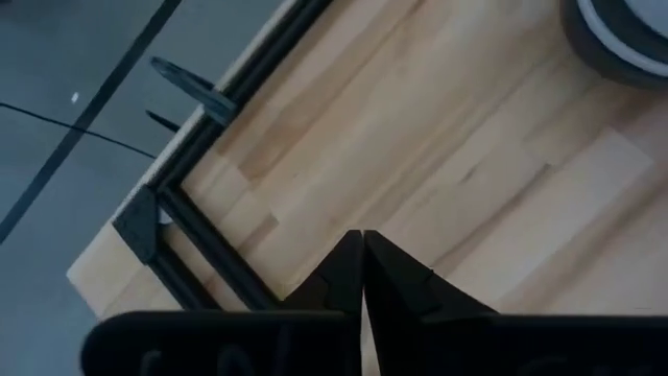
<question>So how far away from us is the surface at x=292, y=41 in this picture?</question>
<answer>About 32.1 cm.</answer>
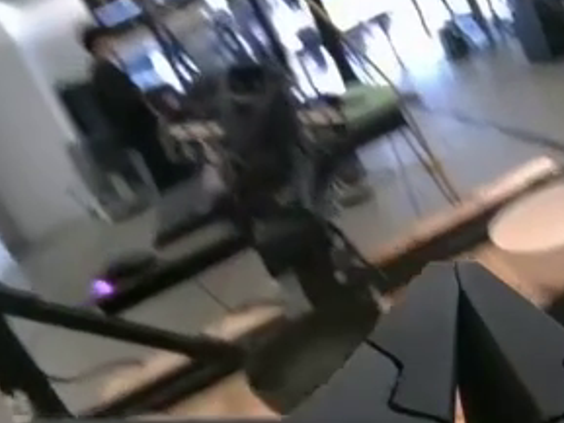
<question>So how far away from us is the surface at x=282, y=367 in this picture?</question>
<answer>About 66.6 cm.</answer>
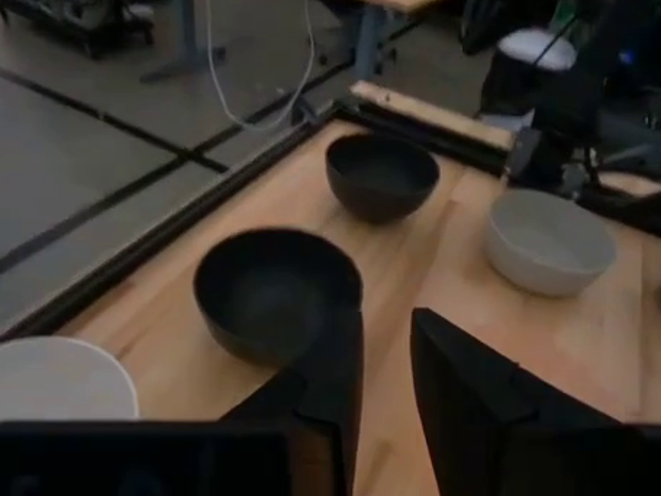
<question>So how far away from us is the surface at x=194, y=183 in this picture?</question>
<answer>About 225.1 cm.</answer>
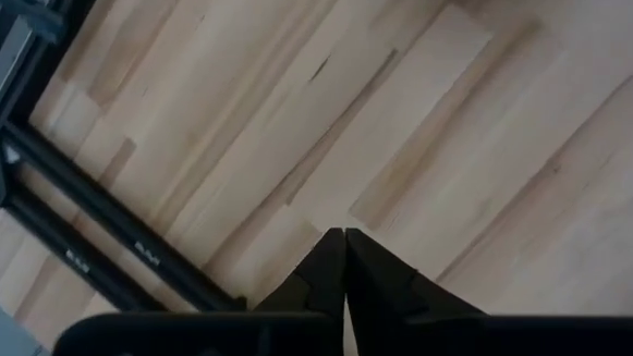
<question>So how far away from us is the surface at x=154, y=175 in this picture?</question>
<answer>About 32.2 cm.</answer>
